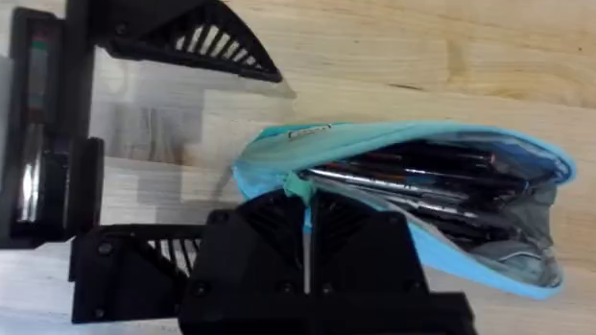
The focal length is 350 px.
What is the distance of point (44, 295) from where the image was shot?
0.976ft

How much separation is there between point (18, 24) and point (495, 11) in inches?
13.20

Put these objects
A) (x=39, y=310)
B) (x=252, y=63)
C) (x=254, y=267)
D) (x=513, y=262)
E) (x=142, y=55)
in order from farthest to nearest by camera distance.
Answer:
(x=39, y=310) → (x=513, y=262) → (x=252, y=63) → (x=142, y=55) → (x=254, y=267)

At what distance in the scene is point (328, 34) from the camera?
0.988ft

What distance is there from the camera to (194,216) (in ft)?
0.98

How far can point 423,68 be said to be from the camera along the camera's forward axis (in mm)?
300

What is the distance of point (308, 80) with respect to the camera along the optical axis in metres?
0.30

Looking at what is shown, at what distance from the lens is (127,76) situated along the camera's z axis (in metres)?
0.30

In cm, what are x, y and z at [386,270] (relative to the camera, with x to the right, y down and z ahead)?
(3.3, 3.9, 13.2)

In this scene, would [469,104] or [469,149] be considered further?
[469,104]

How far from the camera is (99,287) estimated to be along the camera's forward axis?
0.542 ft

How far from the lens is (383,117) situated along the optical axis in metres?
0.30

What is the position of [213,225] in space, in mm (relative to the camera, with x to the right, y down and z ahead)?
(-38, 26, 160)

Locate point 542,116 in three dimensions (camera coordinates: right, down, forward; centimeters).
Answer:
(21.2, -4.4, 30.0)

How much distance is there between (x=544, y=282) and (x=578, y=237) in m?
0.12

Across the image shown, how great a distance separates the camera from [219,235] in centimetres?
15.4

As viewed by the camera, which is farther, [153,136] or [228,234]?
[153,136]

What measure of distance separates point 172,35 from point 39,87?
0.211 feet

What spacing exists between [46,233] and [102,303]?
0.04 meters

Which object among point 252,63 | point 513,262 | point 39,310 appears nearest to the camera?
point 252,63

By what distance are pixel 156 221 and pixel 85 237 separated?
0.446 ft

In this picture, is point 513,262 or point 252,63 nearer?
point 252,63

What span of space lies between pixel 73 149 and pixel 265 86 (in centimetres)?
17.4
